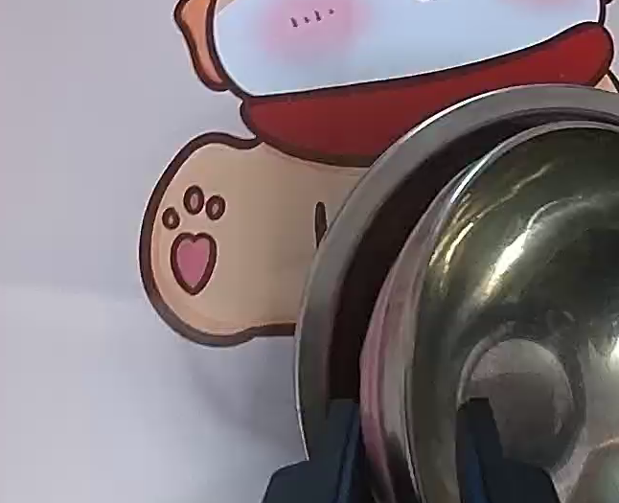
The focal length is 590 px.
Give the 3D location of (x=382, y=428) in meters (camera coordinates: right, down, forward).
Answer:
(0.013, 0.032, 0.102)

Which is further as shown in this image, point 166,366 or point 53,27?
point 53,27

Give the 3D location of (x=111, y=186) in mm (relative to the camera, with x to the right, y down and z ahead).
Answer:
(-68, -22, 193)

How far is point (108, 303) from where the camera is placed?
0.607 feet

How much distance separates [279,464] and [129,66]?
14.7 cm

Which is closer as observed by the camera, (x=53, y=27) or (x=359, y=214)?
(x=359, y=214)

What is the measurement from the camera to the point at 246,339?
183 mm

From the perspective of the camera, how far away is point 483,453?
9.3 cm

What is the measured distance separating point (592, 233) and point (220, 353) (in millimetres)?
115

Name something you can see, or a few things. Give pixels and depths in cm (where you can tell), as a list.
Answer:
- larger steel bowl [336,274]
- tilted steel bowl [596,331]: 13.9 cm

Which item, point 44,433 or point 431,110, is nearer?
point 44,433

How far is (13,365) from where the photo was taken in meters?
0.181

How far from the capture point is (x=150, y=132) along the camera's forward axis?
0.645 feet

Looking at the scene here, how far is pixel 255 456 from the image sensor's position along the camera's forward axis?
17.6cm

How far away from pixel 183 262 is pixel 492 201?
0.106 m

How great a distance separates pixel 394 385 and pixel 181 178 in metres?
0.118

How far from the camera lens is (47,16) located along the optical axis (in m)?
0.207

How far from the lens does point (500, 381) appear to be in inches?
5.14
